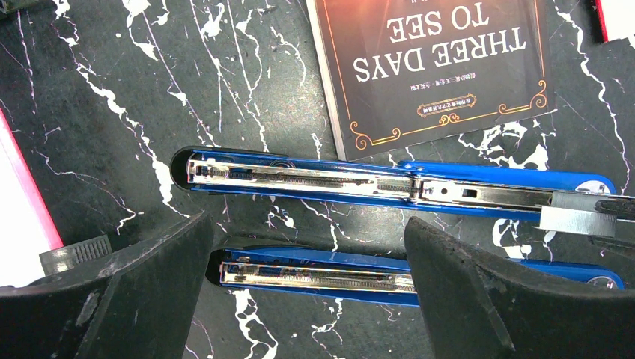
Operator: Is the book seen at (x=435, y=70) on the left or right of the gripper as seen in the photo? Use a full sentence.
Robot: Compared with the jaws, the book seen at (x=435, y=70) is off to the right.
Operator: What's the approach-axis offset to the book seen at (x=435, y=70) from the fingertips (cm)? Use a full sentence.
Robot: Moving straight along its axis, the tool tip reaches the level of the book seen at (x=435, y=70) after 9.6 cm.
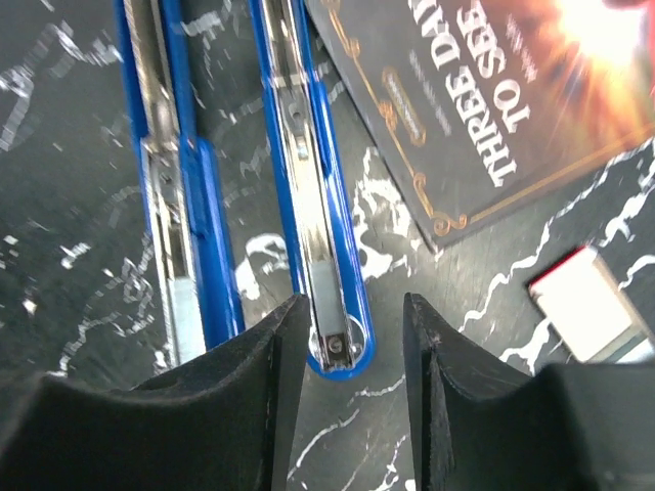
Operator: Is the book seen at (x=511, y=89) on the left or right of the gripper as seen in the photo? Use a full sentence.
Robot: Compared with the jaws, the book is off to the right.
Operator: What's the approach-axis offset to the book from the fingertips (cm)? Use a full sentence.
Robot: Moving straight along its axis, the tool tip reaches the level of the book after 12.2 cm.
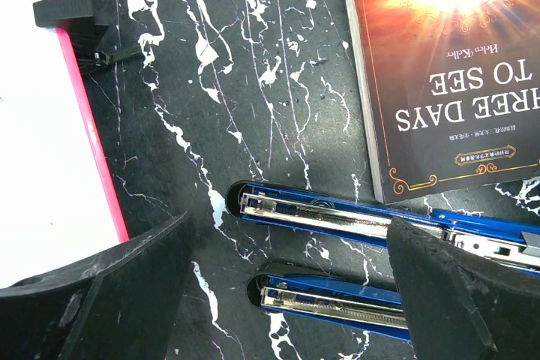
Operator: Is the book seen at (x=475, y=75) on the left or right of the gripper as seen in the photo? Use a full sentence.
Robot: Compared with the jaws, the book is off to the right.
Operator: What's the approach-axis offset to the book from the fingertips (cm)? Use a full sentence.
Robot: Moving straight along its axis, the tool tip reaches the level of the book after 10.0 cm.
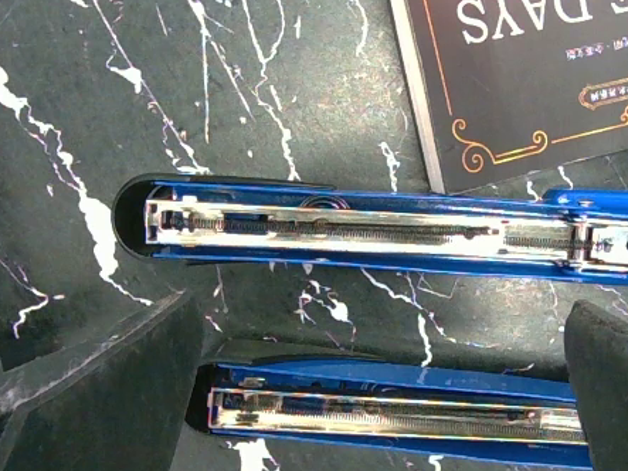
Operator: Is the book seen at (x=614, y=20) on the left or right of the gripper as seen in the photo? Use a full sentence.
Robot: Compared with the jaws, the book seen at (x=614, y=20) is off to the right.
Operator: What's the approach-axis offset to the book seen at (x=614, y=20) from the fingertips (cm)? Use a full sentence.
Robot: Moving straight along its axis, the tool tip reaches the level of the book seen at (x=614, y=20) after 9.7 cm.
